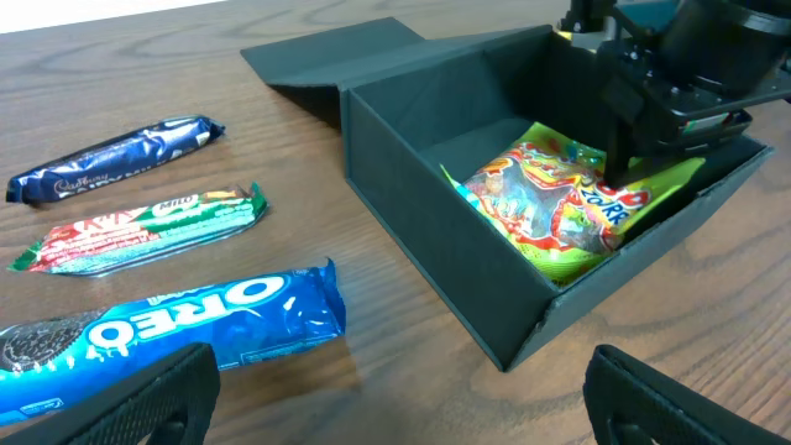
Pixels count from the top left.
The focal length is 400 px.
A person stands across from the camera looking straight at it. To that person, is the blue Oreo packet at column 265, row 315 on the right or left side of the green packet at column 119, row 240? left
If the blue Oreo packet at column 265, row 315 were slid straight toward the dark-blue glossy plastic snack packet at column 136, row 152, would it move left or right across the image? left
The green packet at column 119, row 240 should sit in the middle of the final image. Trimming is not allowed, only adding canvas: which side, right or left? left
To get the dark-blue glossy plastic snack packet at column 136, row 152 out of the picture by the longest sideways route, do I slide it left or right? right
